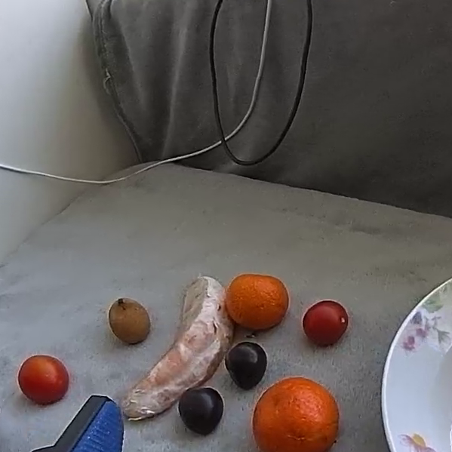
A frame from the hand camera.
Trimming a strip off just one side edge, which side, left or right, would you crop to cut out the cherry tomato at <324, 322> but keep the peeled citrus segment? right
Is the strip of image to the left of the cherry tomato at <324, 322> narrower than the strip to its right? no
